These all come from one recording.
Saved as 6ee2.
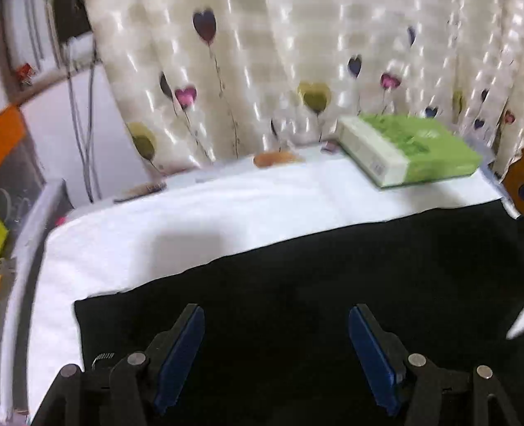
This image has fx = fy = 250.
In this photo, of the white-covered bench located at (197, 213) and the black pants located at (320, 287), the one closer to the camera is the black pants.
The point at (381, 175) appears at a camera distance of 30.1 centimeters.
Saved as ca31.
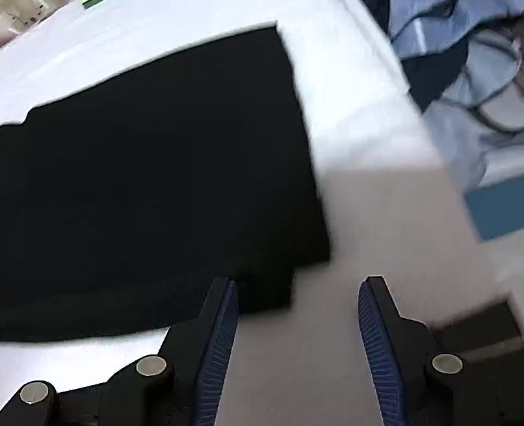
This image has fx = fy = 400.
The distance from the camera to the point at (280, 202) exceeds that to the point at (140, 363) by 7.4 centimeters.
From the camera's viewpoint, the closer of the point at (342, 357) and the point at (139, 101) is the point at (342, 357).
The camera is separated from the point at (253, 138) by 17.5 centimeters.
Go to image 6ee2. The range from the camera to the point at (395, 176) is 29.5 centimeters.
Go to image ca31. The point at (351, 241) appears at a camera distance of 14.0 centimeters.
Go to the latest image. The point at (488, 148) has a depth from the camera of 48.3 centimeters.
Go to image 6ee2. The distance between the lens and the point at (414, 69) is 43.3 centimeters.
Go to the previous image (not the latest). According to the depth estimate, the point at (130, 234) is 27.2 centimeters from the camera.
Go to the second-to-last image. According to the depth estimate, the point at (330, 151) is 38.6 centimeters from the camera.
